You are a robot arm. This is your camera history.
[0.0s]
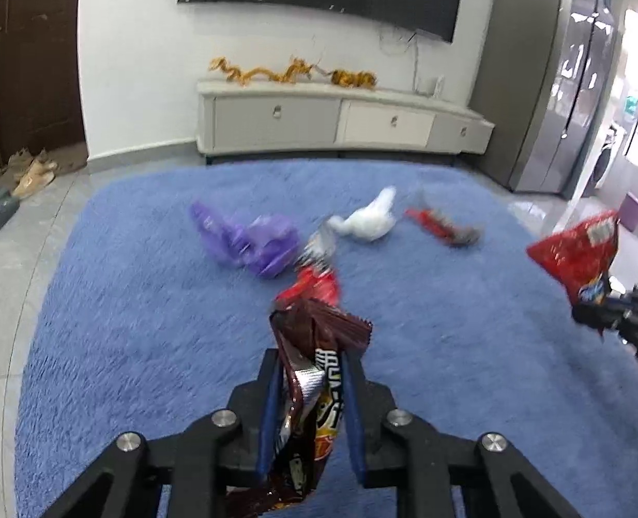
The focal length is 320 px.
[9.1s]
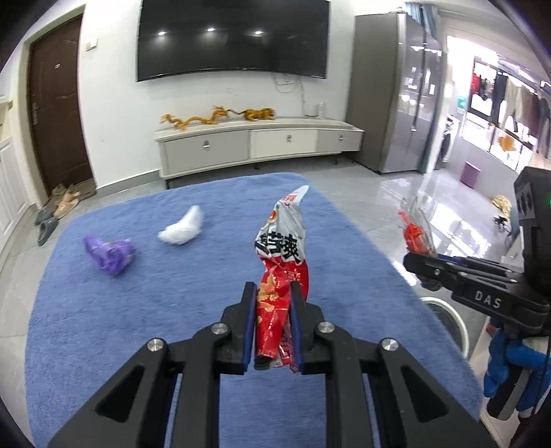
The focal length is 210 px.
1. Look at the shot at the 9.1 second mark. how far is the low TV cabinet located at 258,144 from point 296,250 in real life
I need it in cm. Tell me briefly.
Around 144.2 cm, point to point.
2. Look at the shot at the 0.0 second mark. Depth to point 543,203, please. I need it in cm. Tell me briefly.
The camera is 184.1 cm from point 543,203.
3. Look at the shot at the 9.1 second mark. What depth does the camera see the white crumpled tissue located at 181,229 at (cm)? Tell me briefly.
I'd say 27.7 cm.
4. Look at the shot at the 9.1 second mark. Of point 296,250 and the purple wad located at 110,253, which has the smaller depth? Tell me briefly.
It looks like point 296,250 is nearer.
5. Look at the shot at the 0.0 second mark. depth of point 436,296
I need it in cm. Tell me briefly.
Maybe 26.1 cm.
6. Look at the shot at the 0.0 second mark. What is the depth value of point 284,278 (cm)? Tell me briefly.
25.3 cm, roughly.
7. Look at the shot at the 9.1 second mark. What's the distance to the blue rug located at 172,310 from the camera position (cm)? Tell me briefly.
About 20.8 cm.
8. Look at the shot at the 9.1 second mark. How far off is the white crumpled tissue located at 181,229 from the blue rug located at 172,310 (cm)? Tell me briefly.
About 11.6 cm apart.
